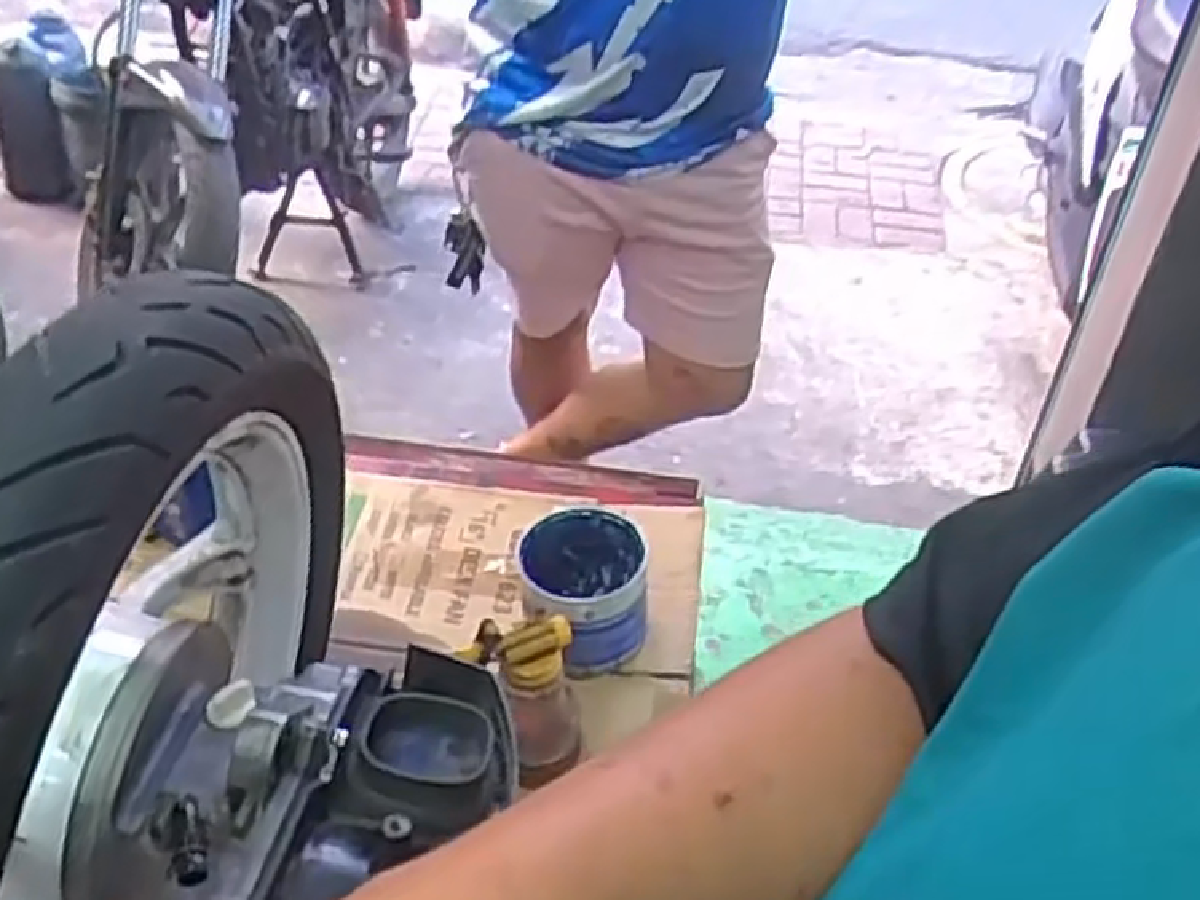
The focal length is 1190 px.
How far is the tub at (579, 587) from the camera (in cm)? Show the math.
Opposite edges: (581, 506), (581, 678)
Actual span ≈ 13.9 cm
Span in the image = 678 - 506 = 172 px
Distance from the camera = focal length × actual span / span in the image = 1190 × 13.9 / 172 = 96.2 cm
